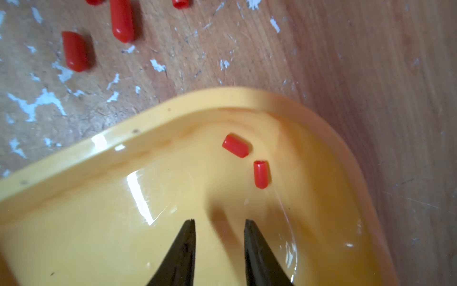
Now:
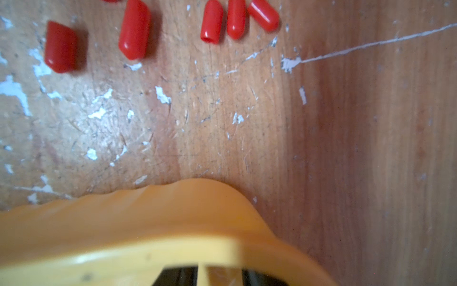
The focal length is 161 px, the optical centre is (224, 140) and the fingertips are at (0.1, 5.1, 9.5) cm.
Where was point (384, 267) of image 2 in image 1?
[404, 160]
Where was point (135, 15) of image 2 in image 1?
[118, 4]
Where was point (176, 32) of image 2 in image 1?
[153, 9]
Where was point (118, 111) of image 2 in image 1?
[128, 90]
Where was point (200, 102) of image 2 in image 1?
[188, 61]
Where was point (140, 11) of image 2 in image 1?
[121, 1]
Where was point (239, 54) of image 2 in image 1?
[209, 8]
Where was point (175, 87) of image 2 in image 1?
[165, 55]
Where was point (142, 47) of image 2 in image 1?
[130, 29]
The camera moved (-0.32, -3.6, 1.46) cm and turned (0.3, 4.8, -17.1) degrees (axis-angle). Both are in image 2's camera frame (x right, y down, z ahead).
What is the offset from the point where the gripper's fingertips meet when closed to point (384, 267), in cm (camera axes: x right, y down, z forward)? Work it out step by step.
Same point in image 1: (404, 160)
Lens distortion: small, but non-square pixels can throw off triangulation
Depth by eye: about 12.4 cm
Right of the camera: about 12.4 cm
Down from the camera: about 9.1 cm
Offset = (right, down, depth) - fingertips = (12.4, 9.1, 12.4) - (0.1, 5.1, 9.5) = (12.3, 4.0, 2.9) cm
Between the fingers? no
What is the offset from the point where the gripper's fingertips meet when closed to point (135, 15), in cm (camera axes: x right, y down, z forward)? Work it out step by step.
Same point in image 1: (118, 4)
Lens distortion: small
Without the rotation = (118, 4) rotated by (-0.3, -4.8, 17.1) degrees = (146, -30)
Parallax in y = -30 - 15 = -45 px
Pixels from centre = -30 - 140 = -170 px
Depth = (focal length * move down - pixels from centre * move ahead) / parallax = (161 * (-3.6) - (-170) * 1.46) / (-45) = (-579.6 - (-248.2)) / (-45) = -331.4 / (-45) = 7.4 cm
Right of the camera: about -4.1 cm
Down from the camera: about -5.4 cm
Offset = (right, down, depth) - fingertips = (-4.1, -5.4, 7.4) - (0.1, 5.1, 9.5) = (-4.2, -10.5, -2.1) cm
Between the fingers? no
